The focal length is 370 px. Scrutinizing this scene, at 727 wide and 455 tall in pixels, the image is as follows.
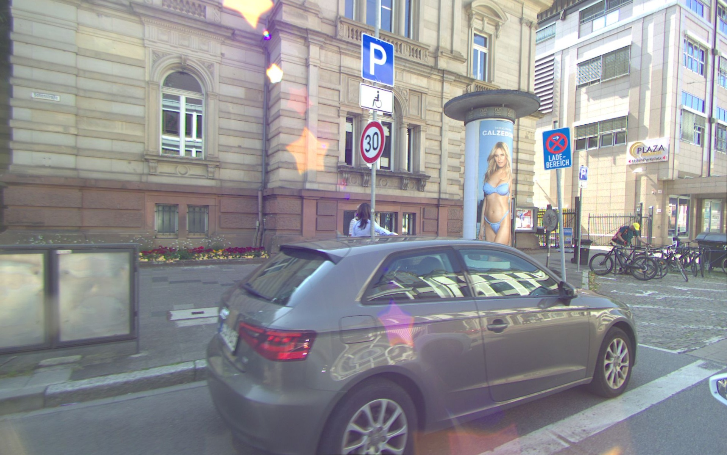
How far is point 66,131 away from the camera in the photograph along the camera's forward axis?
31.1 ft

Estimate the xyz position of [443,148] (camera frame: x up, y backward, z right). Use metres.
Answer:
(2.97, -14.03, 2.89)

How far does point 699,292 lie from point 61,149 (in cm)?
1603

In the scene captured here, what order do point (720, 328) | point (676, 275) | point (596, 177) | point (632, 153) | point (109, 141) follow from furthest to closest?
1. point (596, 177)
2. point (632, 153)
3. point (676, 275)
4. point (109, 141)
5. point (720, 328)

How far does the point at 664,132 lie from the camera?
74.8ft

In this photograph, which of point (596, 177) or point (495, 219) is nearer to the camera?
point (495, 219)

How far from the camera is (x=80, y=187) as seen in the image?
9.67m

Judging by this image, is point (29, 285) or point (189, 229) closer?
point (29, 285)

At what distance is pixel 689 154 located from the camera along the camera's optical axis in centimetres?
2468

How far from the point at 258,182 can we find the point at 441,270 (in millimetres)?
10239

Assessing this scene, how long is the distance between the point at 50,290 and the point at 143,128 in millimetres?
8253

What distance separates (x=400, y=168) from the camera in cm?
1304

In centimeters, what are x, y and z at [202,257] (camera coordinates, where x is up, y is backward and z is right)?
(-69, -992, -436)

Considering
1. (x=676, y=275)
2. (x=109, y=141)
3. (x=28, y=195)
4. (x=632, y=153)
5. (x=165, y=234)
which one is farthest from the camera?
(x=632, y=153)

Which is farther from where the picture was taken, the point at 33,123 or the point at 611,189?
the point at 611,189

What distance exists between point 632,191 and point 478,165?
20929 millimetres

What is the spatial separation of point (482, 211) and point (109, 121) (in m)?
10.1

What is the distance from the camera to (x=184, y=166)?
11.0 metres

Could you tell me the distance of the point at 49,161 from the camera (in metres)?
9.33

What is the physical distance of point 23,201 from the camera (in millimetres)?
9013

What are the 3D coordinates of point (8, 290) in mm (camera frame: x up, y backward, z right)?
(-532, -3418, -3284)

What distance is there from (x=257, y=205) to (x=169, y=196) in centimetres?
247

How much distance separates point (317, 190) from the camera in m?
11.3
